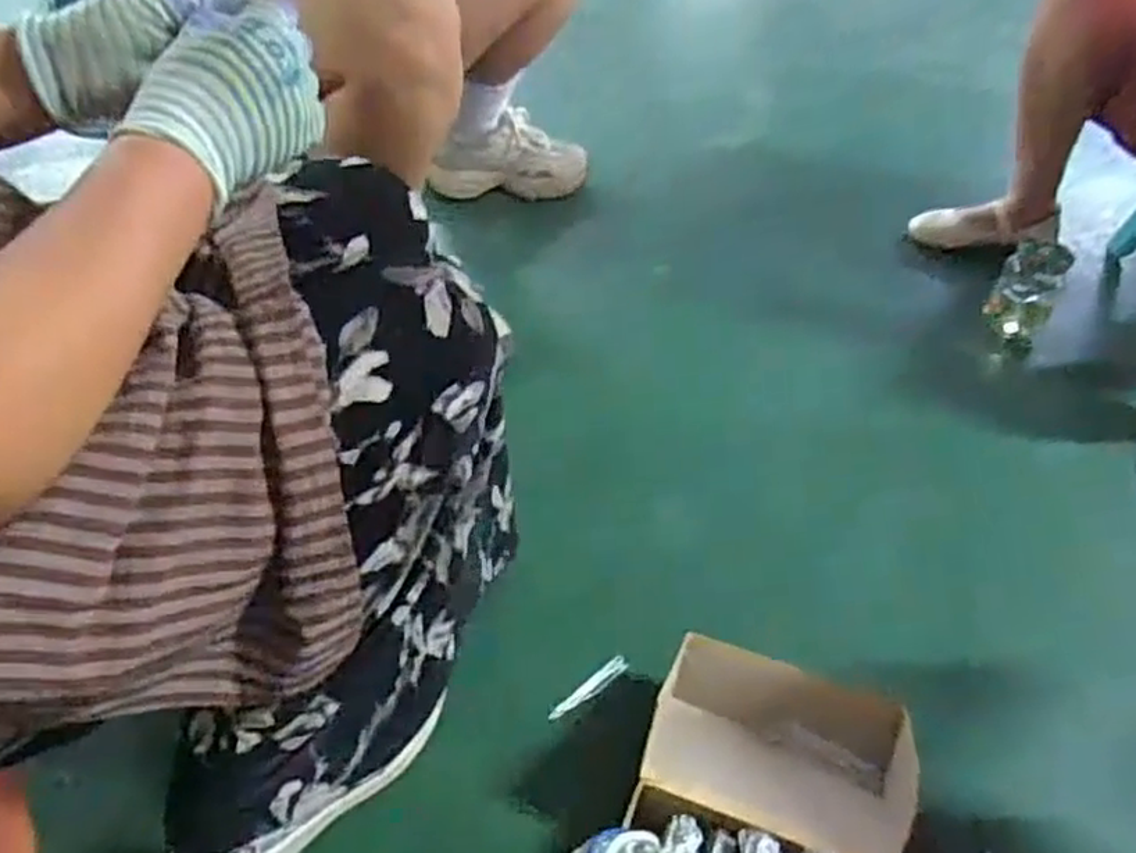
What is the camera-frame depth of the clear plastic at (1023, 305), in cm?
127.5
